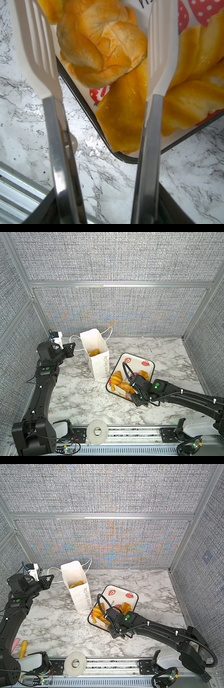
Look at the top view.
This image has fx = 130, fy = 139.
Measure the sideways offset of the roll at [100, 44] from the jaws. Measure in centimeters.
left 0.7
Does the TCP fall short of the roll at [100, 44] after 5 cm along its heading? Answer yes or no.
yes
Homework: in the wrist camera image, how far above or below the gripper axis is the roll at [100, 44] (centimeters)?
up 8.4
